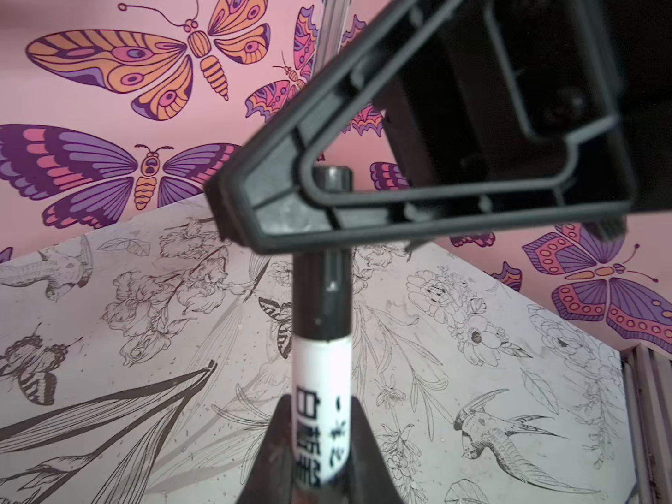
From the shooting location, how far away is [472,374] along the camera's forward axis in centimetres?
43.0

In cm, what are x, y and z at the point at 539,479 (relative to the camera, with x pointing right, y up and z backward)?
(21.4, -22.4, -35.5)

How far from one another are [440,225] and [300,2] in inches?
25.69

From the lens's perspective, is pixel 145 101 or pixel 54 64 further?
pixel 145 101

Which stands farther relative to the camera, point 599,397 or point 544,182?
point 599,397

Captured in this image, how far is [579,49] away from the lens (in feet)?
0.203

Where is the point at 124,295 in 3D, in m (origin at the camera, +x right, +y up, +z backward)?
(-0.264, -0.050, -0.373)

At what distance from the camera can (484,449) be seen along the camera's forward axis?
0.361m

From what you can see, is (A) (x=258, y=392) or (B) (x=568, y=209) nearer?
(B) (x=568, y=209)

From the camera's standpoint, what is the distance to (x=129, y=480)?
25.5cm

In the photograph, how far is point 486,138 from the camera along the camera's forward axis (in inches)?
3.01

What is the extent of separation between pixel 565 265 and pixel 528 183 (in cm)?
63.3

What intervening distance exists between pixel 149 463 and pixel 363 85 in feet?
1.092

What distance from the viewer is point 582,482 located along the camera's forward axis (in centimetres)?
36.6

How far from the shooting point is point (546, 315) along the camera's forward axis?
565 millimetres

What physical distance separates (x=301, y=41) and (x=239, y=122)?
0.201m

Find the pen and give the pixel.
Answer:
(321,373)

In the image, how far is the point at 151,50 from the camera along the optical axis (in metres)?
0.394
